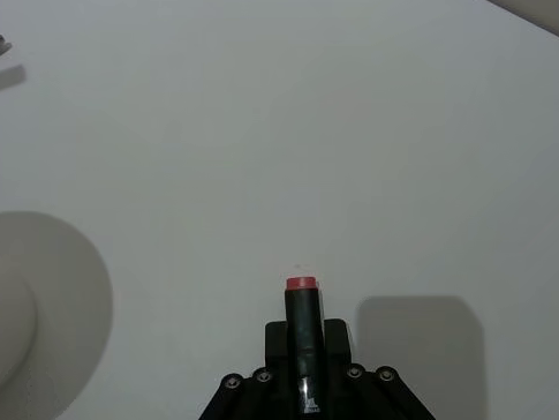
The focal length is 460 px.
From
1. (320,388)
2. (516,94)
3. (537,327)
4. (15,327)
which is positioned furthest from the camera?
(516,94)

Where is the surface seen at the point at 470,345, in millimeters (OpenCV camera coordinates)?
(81, 58, 191)

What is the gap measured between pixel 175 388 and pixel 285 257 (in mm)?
69

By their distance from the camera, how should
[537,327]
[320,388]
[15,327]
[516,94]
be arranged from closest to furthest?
[320,388]
[15,327]
[537,327]
[516,94]

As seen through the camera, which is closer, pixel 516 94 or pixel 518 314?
pixel 518 314

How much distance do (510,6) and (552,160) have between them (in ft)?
0.30

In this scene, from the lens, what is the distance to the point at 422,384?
183 millimetres

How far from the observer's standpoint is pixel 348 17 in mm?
238

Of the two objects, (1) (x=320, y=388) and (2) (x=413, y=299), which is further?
(2) (x=413, y=299)

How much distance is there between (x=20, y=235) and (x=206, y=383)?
105 millimetres

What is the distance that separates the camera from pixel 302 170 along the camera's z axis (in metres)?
0.22

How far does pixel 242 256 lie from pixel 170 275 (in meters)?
0.03

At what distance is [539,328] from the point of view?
192 mm

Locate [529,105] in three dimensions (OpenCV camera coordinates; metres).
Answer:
(0.124, -0.052, 0.219)

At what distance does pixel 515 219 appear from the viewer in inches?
8.08

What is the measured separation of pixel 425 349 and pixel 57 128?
20.1 cm

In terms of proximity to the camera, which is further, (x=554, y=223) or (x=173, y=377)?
(x=554, y=223)

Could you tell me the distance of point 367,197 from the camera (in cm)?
21.2

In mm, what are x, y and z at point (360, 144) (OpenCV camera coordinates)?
(39, -32, 220)

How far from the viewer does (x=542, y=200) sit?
207 mm

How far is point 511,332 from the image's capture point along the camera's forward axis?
192 mm

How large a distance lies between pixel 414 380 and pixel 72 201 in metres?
0.17

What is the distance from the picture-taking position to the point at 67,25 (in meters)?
0.25
